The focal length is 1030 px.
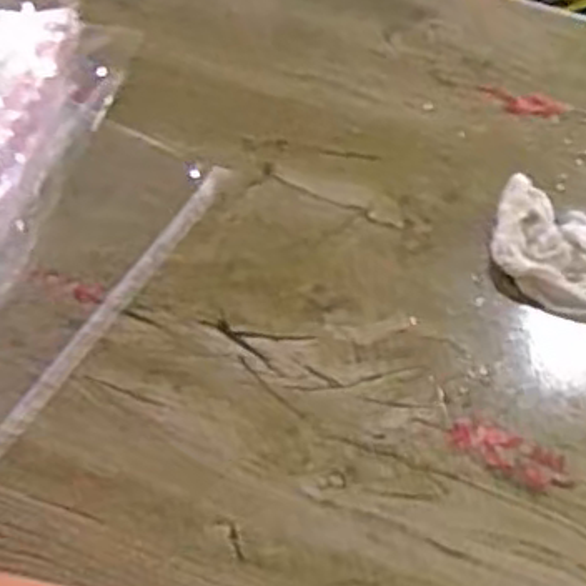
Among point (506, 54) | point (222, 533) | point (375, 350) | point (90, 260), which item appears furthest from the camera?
point (506, 54)

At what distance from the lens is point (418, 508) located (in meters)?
0.555

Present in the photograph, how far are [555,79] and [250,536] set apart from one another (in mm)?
412

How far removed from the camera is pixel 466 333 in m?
0.626

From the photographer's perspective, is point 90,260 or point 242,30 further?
point 242,30

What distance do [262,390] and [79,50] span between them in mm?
321

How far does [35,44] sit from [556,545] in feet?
1.710

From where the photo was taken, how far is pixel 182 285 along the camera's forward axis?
26.29 inches

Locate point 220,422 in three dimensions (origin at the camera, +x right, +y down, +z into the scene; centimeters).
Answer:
(-4.2, 7.5, 60.1)

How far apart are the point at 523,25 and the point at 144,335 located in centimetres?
38.3

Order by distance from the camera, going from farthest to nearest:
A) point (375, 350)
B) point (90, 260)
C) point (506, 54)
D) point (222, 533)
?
1. point (506, 54)
2. point (90, 260)
3. point (375, 350)
4. point (222, 533)

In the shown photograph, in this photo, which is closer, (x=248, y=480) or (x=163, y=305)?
(x=248, y=480)

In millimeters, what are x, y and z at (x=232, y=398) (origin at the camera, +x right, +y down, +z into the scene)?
(-36, 63, 612)

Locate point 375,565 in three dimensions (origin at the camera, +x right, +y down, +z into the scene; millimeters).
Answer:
(43, 145, 537)

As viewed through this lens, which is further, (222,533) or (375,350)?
(375,350)

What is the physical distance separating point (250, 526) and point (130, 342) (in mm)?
150

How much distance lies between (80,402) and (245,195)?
0.611 feet

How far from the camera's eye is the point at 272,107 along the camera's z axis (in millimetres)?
763

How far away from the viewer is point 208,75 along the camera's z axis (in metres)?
0.789

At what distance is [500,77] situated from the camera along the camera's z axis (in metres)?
0.758

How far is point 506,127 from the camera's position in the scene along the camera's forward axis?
73.3cm

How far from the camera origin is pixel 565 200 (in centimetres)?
69.2

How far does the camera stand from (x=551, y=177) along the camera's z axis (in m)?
0.702
